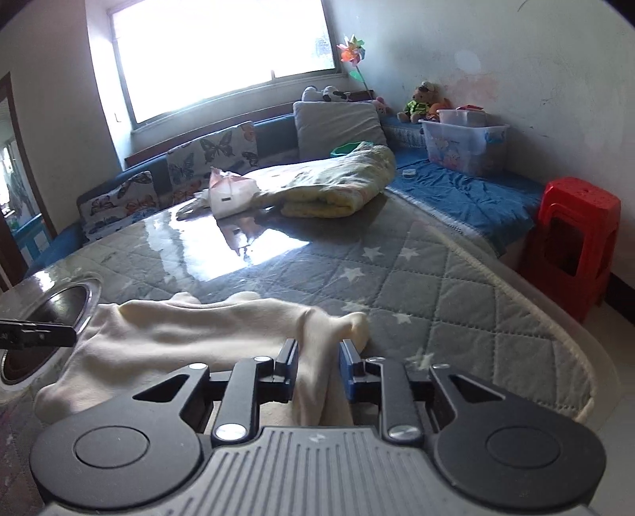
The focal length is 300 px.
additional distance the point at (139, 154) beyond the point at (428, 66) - 0.41 m.
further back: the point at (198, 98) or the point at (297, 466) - The point at (198, 98).
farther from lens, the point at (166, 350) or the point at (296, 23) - The point at (296, 23).
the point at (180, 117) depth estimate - 2.10 m.
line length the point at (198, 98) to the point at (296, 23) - 1.23 m.
